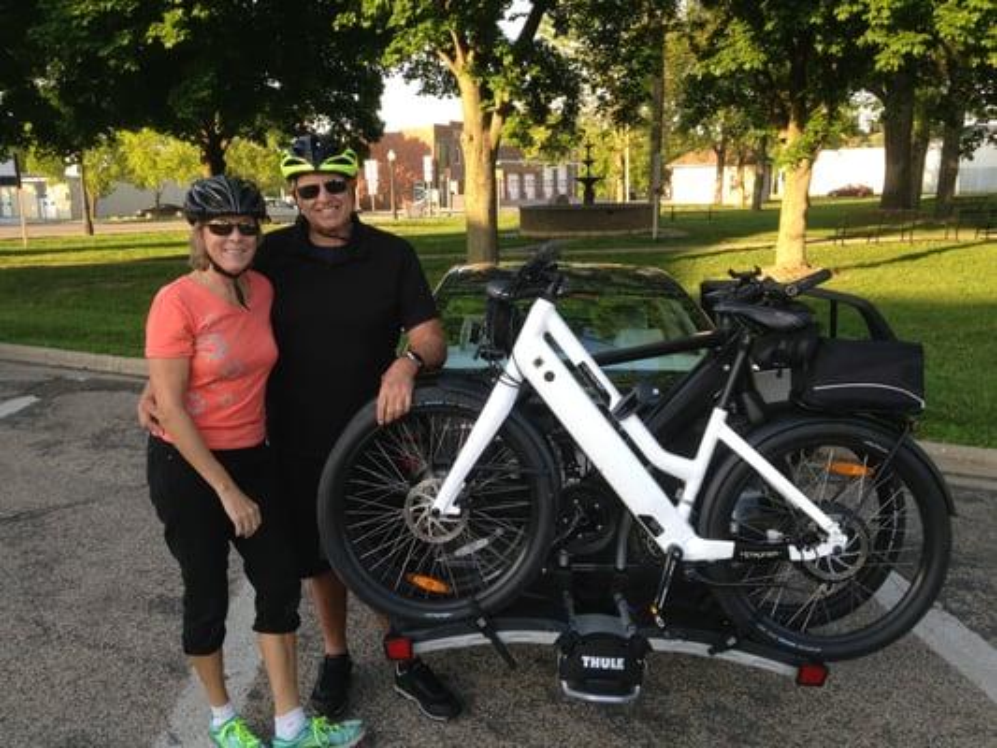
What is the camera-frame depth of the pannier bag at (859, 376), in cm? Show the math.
Edge pixels: (793, 377), (924, 383)
Physical size across the line of sight ≈ 36.0 cm
Size in the image = √((924 - 793)² + (383 - 377)²) = 131 px
Focal length ≈ 930 px
Depth = focal length × physical size / size in the image = 930 × 36.0 / 131 = 255.6 cm
